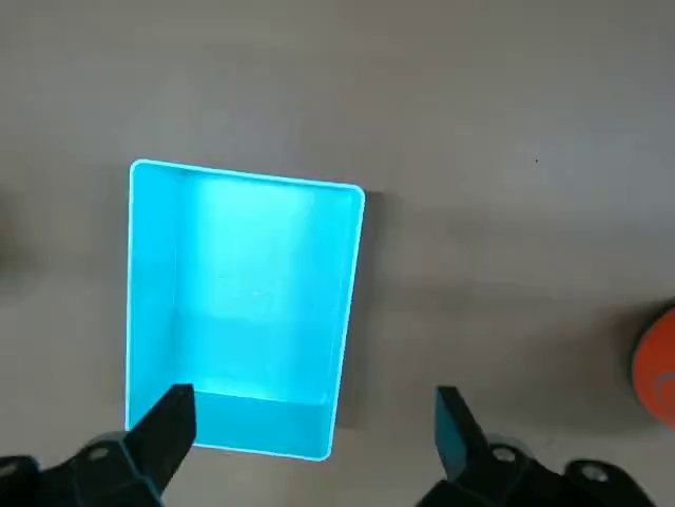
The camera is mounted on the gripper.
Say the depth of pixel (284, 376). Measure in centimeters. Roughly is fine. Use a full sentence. Pixel (284, 376) is at a depth of 56 centimeters.
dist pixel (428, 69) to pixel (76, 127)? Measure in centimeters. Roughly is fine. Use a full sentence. As the crow flies, pixel (428, 69) to pixel (76, 127) is 44 centimeters.
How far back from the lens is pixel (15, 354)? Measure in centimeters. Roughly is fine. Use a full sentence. The z-distance from the camera to pixel (15, 354) is 56 centimeters.
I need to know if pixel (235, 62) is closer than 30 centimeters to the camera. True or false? False
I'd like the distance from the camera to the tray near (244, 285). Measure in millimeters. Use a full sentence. The camera is separated from the tray near (244, 285) by 539 millimeters.
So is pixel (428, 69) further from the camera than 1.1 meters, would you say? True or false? False
